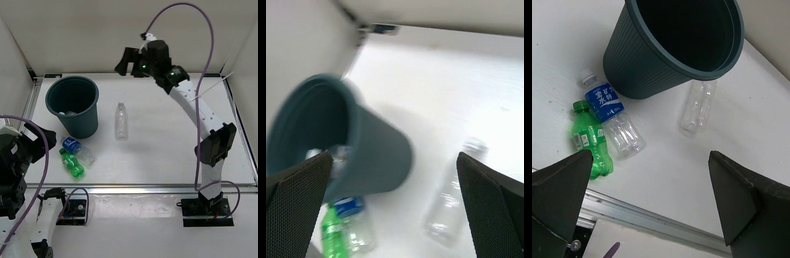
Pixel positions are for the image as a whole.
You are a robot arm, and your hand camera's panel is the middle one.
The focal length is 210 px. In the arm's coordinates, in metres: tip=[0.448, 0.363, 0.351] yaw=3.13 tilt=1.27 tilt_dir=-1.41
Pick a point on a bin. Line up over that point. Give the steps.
Bin: pixel (376, 155)
Spot straight below the gripper: (480, 188)
Offset right in the image ~ -0.131 m
Offset up in the image ~ 0.045 m
Image right, in the arm's axes = (cos(yaw), sin(yaw)) = (cos(3.13), sin(3.13)) = (-1.000, 0.012)
Image up, in the arm's axes = (-sin(yaw), cos(yaw)) = (-0.012, -1.000)
Move = offset right * image right + offset up * image up = -0.131 * (-1.000, 0.012) + 0.045 * (-0.012, -1.000) = (0.130, -0.047) m
New position = tip + move = (0.448, 0.363) + (0.130, -0.047) = (0.578, 0.316) m
Distance to move = sqrt(0.130**2 + (-0.047)**2) = 0.138 m
Lined up to begin with (within 0.02 m)? 0.138 >= 0.02, so no
